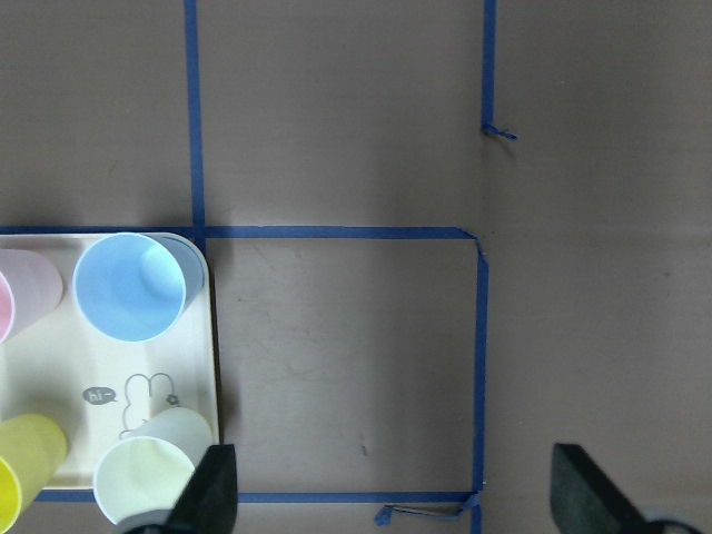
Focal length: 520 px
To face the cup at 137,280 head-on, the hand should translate 198 millimetres left and 17 millimetres up.
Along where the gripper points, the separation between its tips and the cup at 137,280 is 269 millimetres.
